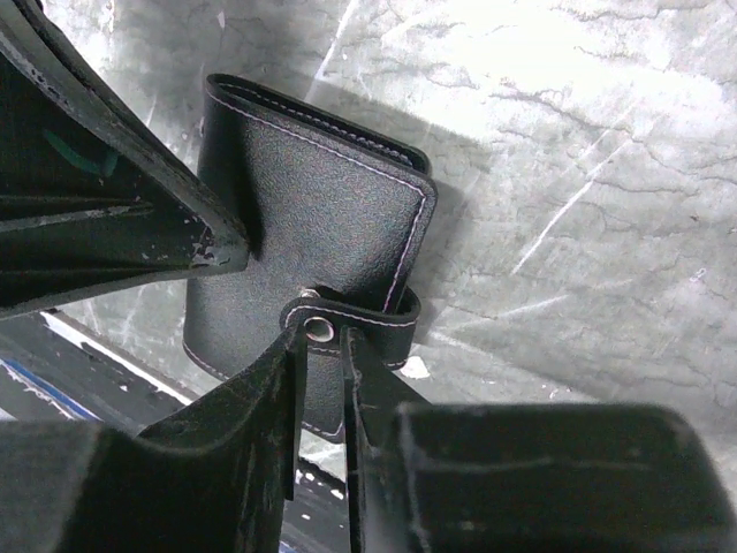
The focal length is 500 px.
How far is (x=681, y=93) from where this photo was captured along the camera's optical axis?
108 mm

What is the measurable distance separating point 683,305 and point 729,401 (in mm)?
28

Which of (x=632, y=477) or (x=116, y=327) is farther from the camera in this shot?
(x=116, y=327)

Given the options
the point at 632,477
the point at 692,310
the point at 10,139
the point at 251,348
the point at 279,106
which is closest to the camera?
the point at 632,477

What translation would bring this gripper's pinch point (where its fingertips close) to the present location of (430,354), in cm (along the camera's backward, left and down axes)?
(-1.5, -3.3, 0.7)

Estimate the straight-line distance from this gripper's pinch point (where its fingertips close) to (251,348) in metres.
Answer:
0.04

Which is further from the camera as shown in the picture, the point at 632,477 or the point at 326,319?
the point at 326,319

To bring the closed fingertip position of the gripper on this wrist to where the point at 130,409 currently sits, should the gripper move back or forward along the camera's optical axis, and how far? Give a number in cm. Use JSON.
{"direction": "forward", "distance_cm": 11.8}

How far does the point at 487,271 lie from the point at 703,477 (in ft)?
0.37

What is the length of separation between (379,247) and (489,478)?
0.11 m

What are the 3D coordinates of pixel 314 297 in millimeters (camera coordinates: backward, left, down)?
(-151, 17, 6)

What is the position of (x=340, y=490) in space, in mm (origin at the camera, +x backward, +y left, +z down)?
(-214, 12, 92)

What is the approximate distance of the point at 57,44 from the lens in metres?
0.11

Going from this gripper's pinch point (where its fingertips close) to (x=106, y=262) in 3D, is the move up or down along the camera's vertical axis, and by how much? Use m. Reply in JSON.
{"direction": "up", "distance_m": 0.022}

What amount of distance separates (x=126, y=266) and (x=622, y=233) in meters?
0.13

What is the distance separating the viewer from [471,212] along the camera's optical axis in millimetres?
138

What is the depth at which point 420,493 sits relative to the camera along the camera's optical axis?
0.104 ft

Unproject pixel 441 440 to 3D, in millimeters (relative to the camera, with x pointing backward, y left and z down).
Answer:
(-33, -5, 11)

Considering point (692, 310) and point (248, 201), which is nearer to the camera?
point (692, 310)

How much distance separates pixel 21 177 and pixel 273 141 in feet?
0.20

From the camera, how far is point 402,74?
131 millimetres

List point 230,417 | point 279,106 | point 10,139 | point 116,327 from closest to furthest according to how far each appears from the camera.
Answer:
point 230,417, point 10,139, point 279,106, point 116,327

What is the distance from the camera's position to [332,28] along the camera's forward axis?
0.13 m

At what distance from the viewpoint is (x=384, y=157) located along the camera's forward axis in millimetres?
133

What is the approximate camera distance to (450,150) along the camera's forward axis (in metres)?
0.13

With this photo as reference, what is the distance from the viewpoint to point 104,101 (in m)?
0.12
